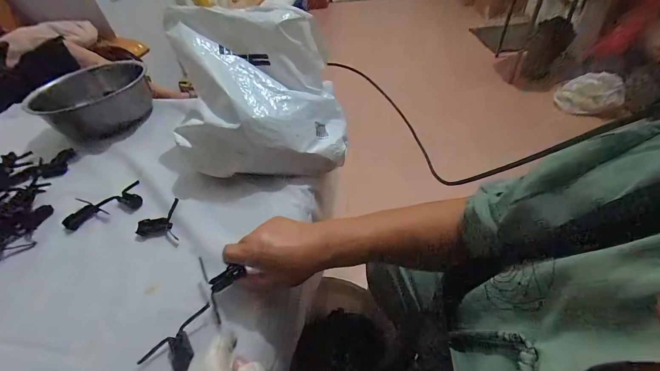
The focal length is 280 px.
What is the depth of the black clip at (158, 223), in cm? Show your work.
Opposite edges: (135, 233), (178, 199)
Physical size ≈ 8.2 cm
Apparent size = √((178 − 135)² + (233 − 199)²) = 55 px
Depth = focal length × physical size ÷ apparent size = 280 × 8.2 ÷ 55 = 41.7 cm
